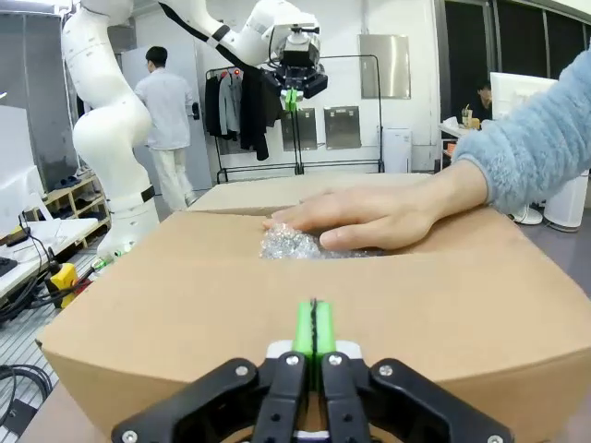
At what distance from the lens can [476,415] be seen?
0.071 meters

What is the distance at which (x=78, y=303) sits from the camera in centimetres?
18.3

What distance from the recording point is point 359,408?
0.264 feet

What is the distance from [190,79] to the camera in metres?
3.559

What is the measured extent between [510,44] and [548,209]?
2.461m

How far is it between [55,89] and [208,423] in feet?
12.383

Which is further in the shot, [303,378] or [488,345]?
[488,345]

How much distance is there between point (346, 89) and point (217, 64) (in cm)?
164.6

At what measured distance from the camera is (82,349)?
0.478ft

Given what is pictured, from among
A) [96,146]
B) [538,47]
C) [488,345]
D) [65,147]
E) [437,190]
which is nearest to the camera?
[488,345]

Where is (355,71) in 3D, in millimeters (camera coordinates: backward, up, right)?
(-3667, 1920, 735)

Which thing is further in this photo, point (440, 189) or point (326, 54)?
point (326, 54)

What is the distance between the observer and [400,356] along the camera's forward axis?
13.0cm

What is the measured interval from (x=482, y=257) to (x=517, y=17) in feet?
16.055

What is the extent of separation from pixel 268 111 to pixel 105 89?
346.0 cm

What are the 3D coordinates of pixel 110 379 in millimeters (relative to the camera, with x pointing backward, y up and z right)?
(-140, -79, -97)

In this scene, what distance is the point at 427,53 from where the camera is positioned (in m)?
3.463

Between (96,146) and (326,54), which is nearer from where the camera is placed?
(96,146)

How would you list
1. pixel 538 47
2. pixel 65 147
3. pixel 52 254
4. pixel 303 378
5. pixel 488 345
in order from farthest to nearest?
pixel 538 47 → pixel 65 147 → pixel 52 254 → pixel 488 345 → pixel 303 378

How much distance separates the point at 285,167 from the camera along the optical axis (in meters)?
4.272

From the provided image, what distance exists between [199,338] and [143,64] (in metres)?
4.353

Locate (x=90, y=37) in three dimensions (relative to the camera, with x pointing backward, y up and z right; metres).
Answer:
(-0.510, 0.401, -0.430)

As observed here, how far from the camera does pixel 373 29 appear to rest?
3429 millimetres
